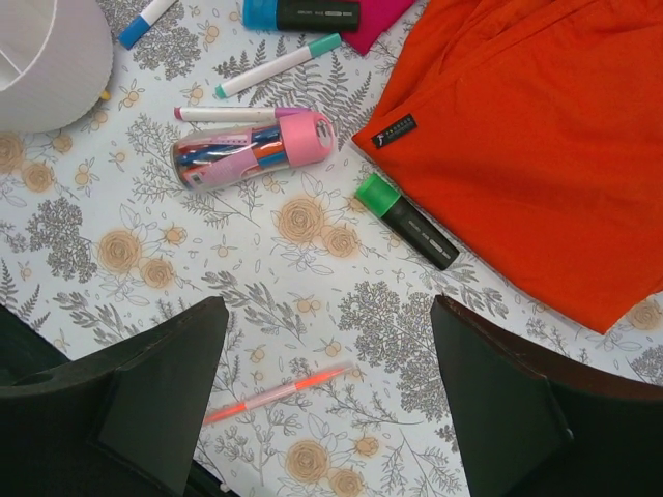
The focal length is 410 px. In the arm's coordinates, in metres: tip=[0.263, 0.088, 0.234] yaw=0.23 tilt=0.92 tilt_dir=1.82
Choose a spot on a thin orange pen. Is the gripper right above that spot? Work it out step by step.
Thin orange pen: at (278, 395)
Going straight down, the gripper lands at: (337, 285)
Offset right in the picture: about -0.052 m
Offset up in the picture: about -0.097 m
Picture right, in the arm's axes = (cos(yaw), sin(yaw)) = (cos(0.23), sin(0.23)) = (0.974, 0.228)
Picture up, in the arm's axes = (-sin(yaw), cos(yaw)) = (-0.228, 0.974)
Move = offset right * picture right + offset up * picture up = -0.052 * (0.974, 0.228) + (-0.097) * (-0.228, 0.974) = (-0.029, -0.106) m
New position = tip + move = (0.263, 0.088) + (-0.029, -0.106) = (0.234, -0.018) m
Distance to move = sqrt((-0.029)^2 + (-0.106)^2) = 0.110 m
Lined up (within 0.02 m)? 0.110 >= 0.02, so no
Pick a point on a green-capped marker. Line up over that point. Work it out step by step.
Green-capped marker: at (407, 218)
Going straight down, the gripper lands at: (337, 285)
Offset right in the picture: about 0.061 m
Offset up in the picture: about 0.058 m
Picture right, in the arm's axes = (cos(yaw), sin(yaw)) = (cos(0.23), sin(0.23)) = (0.974, 0.228)
Picture up, in the arm's axes = (-sin(yaw), cos(yaw)) = (-0.228, 0.974)
Move = offset right * picture right + offset up * picture up = 0.061 * (0.974, 0.228) + 0.058 * (-0.228, 0.974) = (0.046, 0.070) m
New position = tip + move = (0.263, 0.088) + (0.046, 0.070) = (0.309, 0.158) m
Distance to move = sqrt(0.046^2 + 0.070^2) = 0.084 m
Lined up before moving (within 0.02 m)? 0.084 >= 0.02, so no
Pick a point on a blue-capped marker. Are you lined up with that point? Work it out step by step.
Blue-capped marker: at (299, 15)
Going straight down, the gripper lands at: (337, 285)
Offset right in the picture: about -0.033 m
Offset up in the picture: about 0.237 m
Picture right, in the arm's axes = (cos(yaw), sin(yaw)) = (cos(0.23), sin(0.23)) = (0.974, 0.228)
Picture up, in the arm's axes = (-sin(yaw), cos(yaw)) = (-0.228, 0.974)
Move = offset right * picture right + offset up * picture up = -0.033 * (0.974, 0.228) + 0.237 * (-0.228, 0.974) = (-0.086, 0.223) m
New position = tip + move = (0.263, 0.088) + (-0.086, 0.223) = (0.177, 0.311) m
Distance to move = sqrt((-0.086)^2 + 0.223^2) = 0.239 m
Lined up (within 0.02 m)? 0.239 >= 0.02, so no
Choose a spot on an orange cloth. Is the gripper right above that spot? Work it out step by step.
Orange cloth: at (539, 134)
Going straight down, the gripper lands at: (337, 285)
Offset right in the picture: about 0.165 m
Offset up in the picture: about 0.125 m
Picture right, in the arm's axes = (cos(yaw), sin(yaw)) = (cos(0.23), sin(0.23)) = (0.974, 0.228)
Picture up, in the arm's axes = (-sin(yaw), cos(yaw)) = (-0.228, 0.974)
Move = offset right * picture right + offset up * picture up = 0.165 * (0.974, 0.228) + 0.125 * (-0.228, 0.974) = (0.132, 0.159) m
New position = tip + move = (0.263, 0.088) + (0.132, 0.159) = (0.395, 0.247) m
Distance to move = sqrt(0.132^2 + 0.159^2) = 0.207 m
Lined up (within 0.02 m)? 0.207 >= 0.02, so no
